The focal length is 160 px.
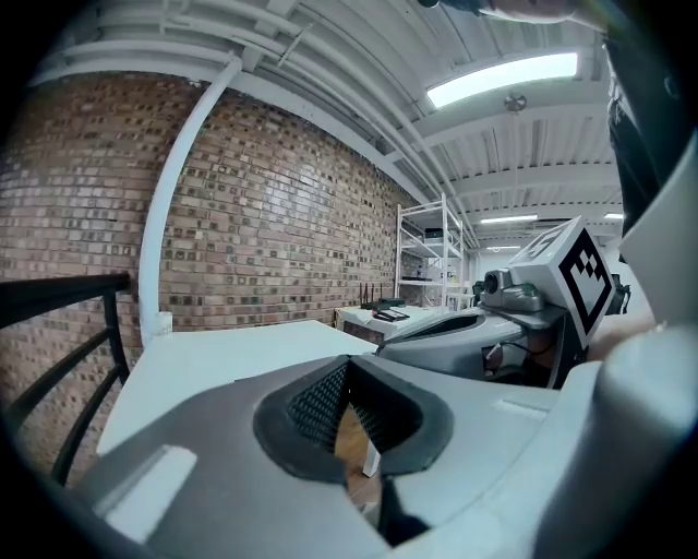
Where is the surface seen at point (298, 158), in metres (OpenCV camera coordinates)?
(-0.410, -0.928, 1.085)

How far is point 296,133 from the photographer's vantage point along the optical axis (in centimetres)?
104.0

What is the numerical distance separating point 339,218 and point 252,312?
40.15 inches

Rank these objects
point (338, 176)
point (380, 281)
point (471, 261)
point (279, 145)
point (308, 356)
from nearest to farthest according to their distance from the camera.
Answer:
1. point (308, 356)
2. point (279, 145)
3. point (338, 176)
4. point (380, 281)
5. point (471, 261)

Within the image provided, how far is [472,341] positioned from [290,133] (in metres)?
1.60

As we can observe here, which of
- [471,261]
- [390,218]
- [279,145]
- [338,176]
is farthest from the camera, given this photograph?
[471,261]

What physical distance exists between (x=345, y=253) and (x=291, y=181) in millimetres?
731

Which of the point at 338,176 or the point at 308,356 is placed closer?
the point at 308,356

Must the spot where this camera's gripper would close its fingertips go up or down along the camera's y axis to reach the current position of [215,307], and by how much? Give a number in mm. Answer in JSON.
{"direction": "down", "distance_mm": 112}

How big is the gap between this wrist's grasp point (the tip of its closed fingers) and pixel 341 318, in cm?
124.3

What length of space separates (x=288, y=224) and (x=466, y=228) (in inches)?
209.90

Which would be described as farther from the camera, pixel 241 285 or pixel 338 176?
pixel 338 176

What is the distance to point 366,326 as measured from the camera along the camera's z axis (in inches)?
43.39

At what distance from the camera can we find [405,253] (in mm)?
2237

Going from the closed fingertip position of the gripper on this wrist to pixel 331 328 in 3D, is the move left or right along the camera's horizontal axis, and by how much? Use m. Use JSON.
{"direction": "left", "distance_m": 0.113}

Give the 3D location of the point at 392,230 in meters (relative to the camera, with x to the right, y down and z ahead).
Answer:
(0.518, -0.597, 2.003)

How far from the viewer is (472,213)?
4.26 metres

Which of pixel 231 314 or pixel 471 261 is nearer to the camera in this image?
pixel 231 314

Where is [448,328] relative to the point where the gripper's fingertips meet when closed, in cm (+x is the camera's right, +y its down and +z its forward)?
(8.3, -0.7, 2.8)

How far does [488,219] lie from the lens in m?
3.68

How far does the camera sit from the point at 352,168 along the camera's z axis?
150.4 cm

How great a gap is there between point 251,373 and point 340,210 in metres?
1.37

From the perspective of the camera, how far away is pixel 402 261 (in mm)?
2203

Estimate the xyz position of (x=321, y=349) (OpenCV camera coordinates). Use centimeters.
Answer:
(-10.8, 25.9, 56.1)

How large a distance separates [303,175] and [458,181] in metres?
3.39

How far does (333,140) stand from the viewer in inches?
51.61

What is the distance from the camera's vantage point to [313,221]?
3.996ft
